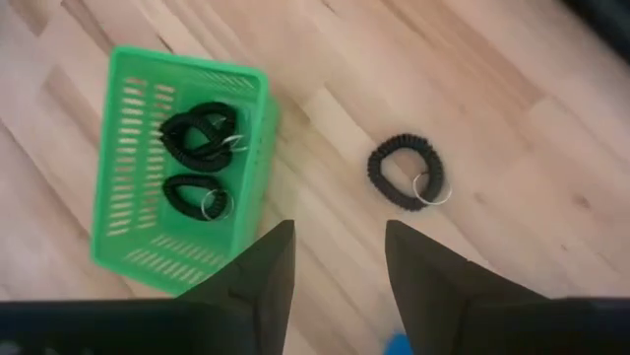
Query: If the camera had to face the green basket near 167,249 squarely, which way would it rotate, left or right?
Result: Left
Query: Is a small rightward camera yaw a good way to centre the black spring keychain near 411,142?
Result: Yes
